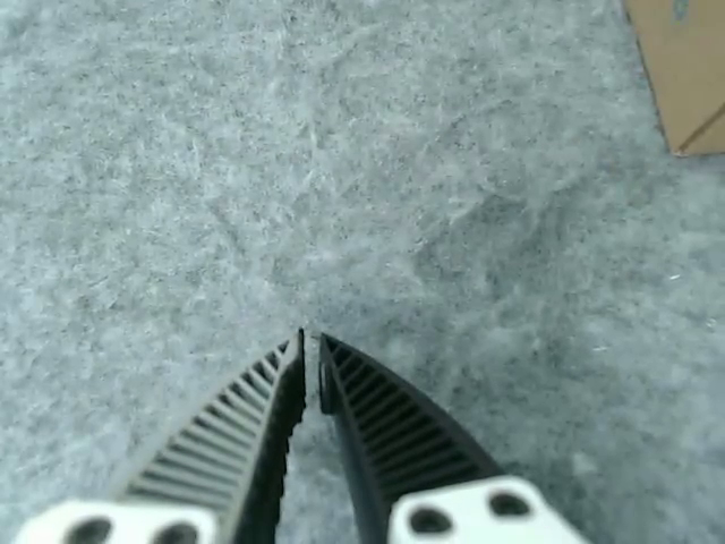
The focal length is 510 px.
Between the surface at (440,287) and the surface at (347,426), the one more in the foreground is the surface at (347,426).
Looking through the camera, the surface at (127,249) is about 17 cm away.
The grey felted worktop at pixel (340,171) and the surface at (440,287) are 5 cm apart.
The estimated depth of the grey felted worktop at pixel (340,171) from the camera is 17 cm.
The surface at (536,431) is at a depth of 14 cm.
